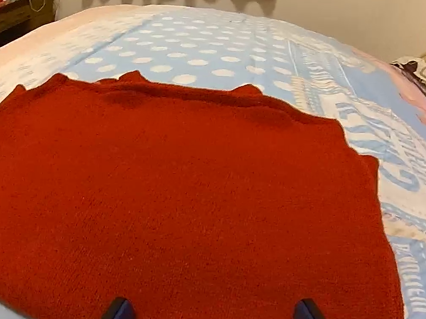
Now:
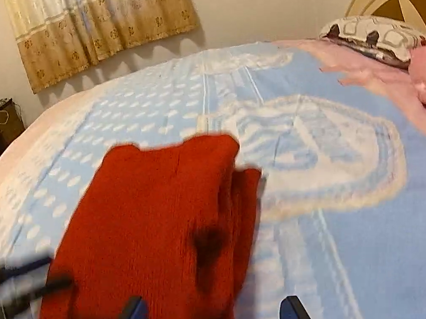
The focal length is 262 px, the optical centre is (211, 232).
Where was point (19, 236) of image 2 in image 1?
hidden
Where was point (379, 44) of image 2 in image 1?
out of view
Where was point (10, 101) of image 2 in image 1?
out of view
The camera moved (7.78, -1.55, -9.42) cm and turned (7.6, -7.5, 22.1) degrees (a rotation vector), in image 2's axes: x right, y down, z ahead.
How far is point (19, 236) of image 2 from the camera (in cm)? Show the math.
Same point in image 1: hidden, so can't triangulate
Depth by eye ≈ 36.6 cm
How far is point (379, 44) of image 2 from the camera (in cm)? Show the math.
Same point in image 1: out of view, so can't triangulate
Depth by eye ≈ 57.1 cm
